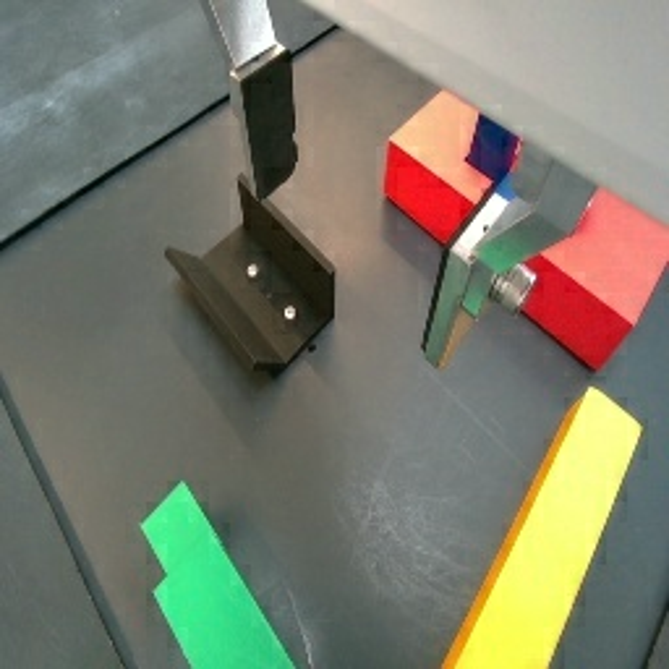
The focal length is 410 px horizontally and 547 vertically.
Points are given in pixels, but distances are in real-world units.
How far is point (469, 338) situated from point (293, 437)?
16.3cm

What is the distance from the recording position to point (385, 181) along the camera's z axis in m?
0.413

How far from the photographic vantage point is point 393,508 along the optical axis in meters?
0.289

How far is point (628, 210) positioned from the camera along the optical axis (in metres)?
0.339

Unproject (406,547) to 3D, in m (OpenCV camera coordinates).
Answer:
(0.054, 0.109, 0.278)

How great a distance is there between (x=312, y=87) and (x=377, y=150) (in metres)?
0.121

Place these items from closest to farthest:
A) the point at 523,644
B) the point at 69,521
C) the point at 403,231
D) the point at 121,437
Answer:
the point at 523,644
the point at 69,521
the point at 121,437
the point at 403,231

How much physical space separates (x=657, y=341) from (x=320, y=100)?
398 millimetres

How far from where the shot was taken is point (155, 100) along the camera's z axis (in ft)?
1.500

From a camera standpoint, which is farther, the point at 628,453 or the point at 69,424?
the point at 69,424

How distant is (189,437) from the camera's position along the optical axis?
31.2cm

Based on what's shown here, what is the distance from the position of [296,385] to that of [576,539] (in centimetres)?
20.5

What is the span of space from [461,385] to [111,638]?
0.279 metres

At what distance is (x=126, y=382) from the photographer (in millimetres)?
332

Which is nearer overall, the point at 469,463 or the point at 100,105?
the point at 469,463

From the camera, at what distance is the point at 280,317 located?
0.353 m

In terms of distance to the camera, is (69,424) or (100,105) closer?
(69,424)

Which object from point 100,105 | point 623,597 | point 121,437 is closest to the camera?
point 623,597

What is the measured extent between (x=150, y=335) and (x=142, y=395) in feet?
0.145

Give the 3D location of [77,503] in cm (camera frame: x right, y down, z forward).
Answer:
(-18.0, 9.1, 29.0)

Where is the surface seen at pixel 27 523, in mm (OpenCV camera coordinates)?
(-202, 96, 272)

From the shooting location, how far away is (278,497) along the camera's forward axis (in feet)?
0.958

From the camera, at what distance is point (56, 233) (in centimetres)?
40.3
